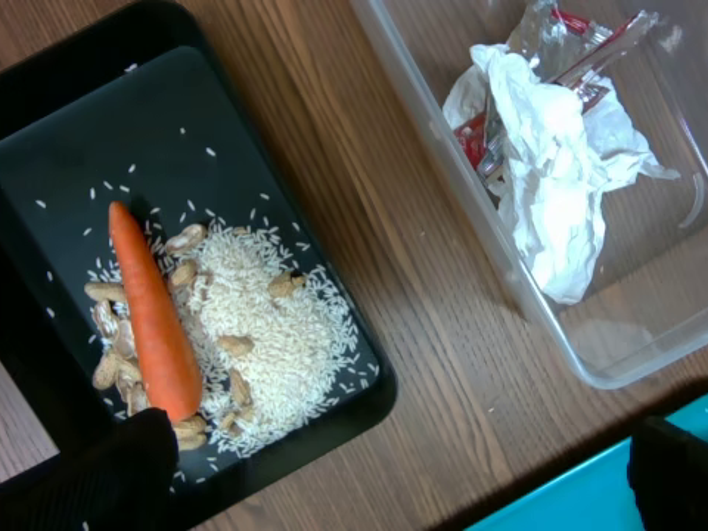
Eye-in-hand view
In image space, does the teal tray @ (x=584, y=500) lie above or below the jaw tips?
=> The teal tray @ (x=584, y=500) appears below the jaw tips in the photo.
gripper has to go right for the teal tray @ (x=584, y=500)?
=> yes
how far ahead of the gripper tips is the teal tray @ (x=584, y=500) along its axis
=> The teal tray @ (x=584, y=500): 156 mm.
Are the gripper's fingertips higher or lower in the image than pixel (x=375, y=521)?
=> In the image, the gripper's fingertips appear higher than pixel (x=375, y=521).
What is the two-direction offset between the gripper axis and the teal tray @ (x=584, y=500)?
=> You'd move 126 mm right and 220 mm down.
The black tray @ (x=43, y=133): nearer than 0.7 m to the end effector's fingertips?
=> yes
